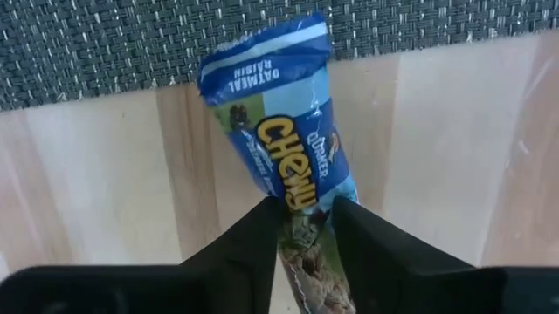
Tell me which way, left or right, the TCP should go for the blue-and-white granola bar at (279, 113).
Left.
